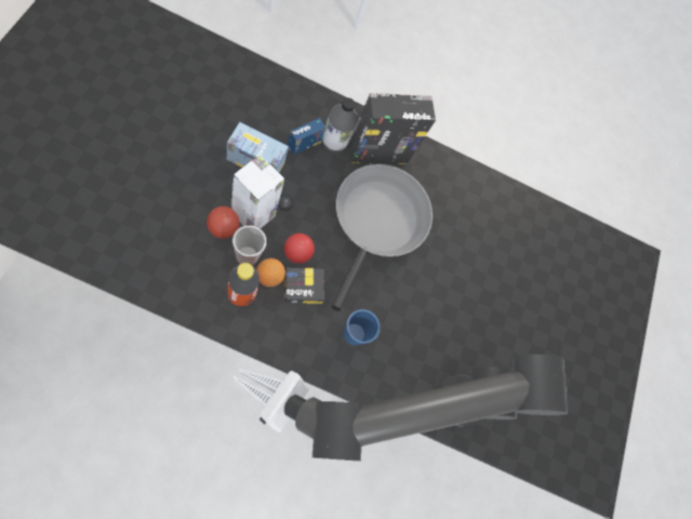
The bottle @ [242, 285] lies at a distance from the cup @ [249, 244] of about 0.18 m.
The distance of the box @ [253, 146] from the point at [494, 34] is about 1.83 m.
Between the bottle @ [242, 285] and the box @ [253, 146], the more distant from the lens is the box.
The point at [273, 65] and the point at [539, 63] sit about 1.67 m from each other.
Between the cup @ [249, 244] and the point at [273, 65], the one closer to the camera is the cup @ [249, 244].
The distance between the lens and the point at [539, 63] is 2.62 m.
